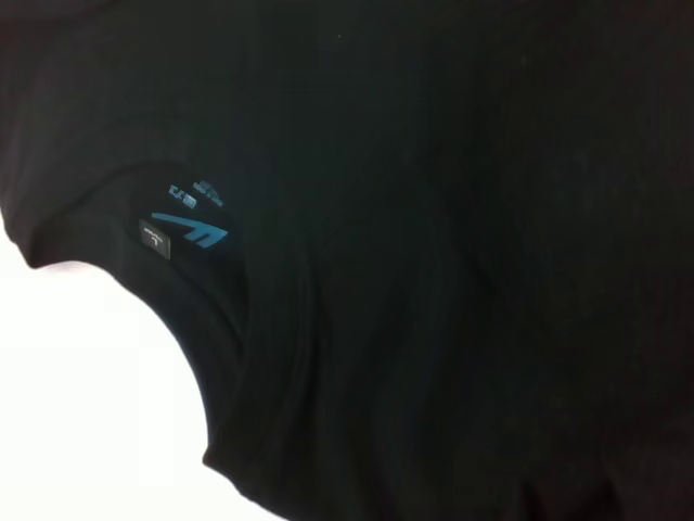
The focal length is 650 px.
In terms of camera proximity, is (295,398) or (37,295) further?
(37,295)

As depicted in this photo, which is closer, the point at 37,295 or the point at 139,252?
the point at 139,252

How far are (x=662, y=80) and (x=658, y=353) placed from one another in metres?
0.080

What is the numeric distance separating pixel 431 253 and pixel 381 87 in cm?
6.7

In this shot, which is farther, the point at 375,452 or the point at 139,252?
the point at 139,252

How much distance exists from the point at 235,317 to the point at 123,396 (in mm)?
76

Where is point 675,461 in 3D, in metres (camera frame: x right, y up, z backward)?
(0.090, -0.056, -0.185)

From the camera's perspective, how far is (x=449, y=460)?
0.216 m

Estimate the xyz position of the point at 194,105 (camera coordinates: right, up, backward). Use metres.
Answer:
(-0.071, 0.070, -0.295)

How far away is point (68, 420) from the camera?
313mm

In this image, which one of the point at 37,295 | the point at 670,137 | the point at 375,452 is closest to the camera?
the point at 670,137

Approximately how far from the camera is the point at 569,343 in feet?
0.660

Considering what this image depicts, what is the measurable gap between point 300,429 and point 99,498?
0.116m

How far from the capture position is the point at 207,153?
0.942 ft

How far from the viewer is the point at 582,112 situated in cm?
20.7

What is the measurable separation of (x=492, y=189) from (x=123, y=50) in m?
0.208

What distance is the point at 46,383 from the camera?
0.326 metres

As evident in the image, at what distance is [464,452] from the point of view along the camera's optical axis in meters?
0.214

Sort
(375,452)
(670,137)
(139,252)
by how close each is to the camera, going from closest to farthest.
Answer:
(670,137) < (375,452) < (139,252)

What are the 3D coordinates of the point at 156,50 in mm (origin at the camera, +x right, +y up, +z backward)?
(-93, 100, -313)

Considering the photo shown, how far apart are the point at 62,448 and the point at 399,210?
0.664 feet

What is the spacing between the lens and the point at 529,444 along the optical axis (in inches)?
8.04

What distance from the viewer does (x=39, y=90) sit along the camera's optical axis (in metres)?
0.357
